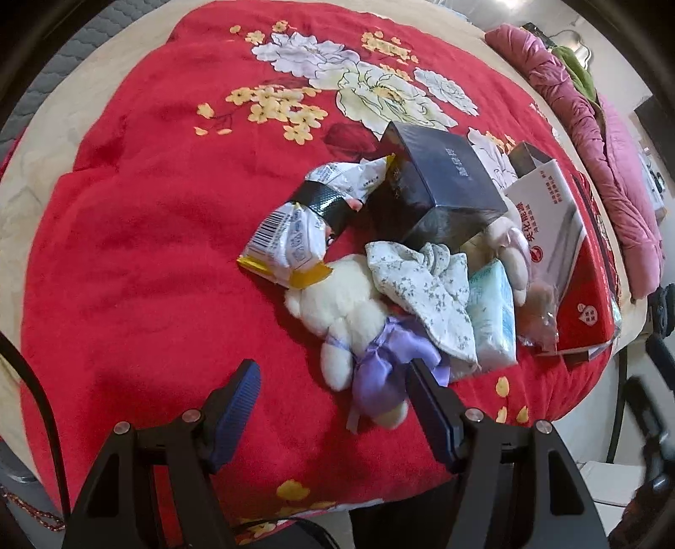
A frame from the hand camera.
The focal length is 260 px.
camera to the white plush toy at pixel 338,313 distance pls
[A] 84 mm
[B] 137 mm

B

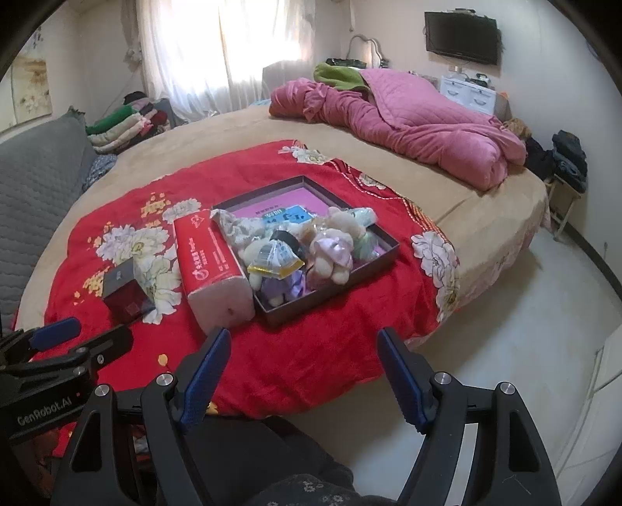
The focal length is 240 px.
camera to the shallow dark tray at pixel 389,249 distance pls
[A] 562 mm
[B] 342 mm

B

